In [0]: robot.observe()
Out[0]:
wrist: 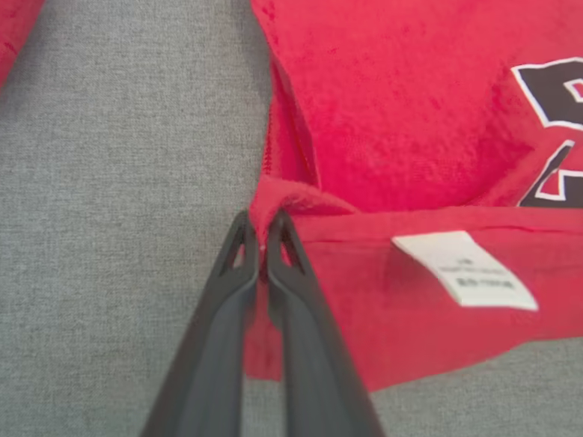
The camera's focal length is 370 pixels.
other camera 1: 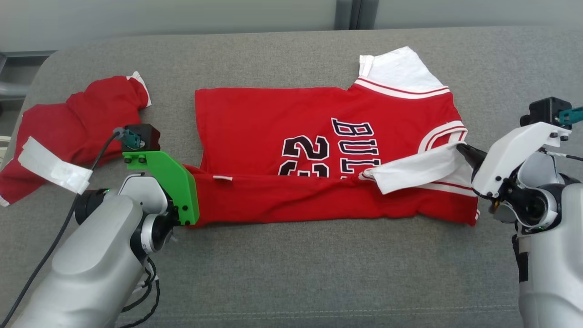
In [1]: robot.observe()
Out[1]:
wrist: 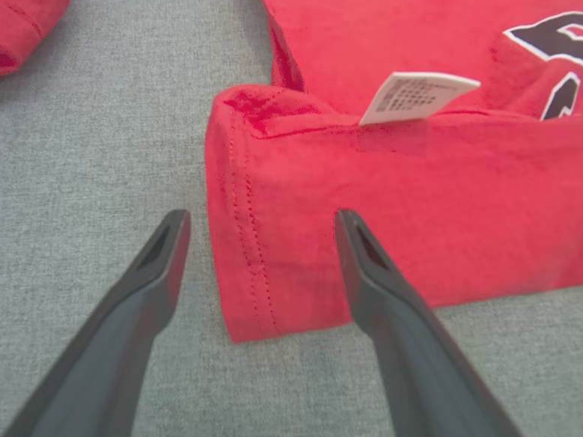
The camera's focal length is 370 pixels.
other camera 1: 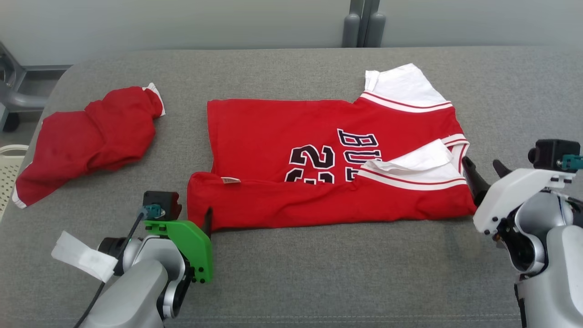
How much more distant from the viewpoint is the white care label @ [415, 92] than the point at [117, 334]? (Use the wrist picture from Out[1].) 5.2 centimetres.
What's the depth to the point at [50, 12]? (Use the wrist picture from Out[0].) 16.5 centimetres.
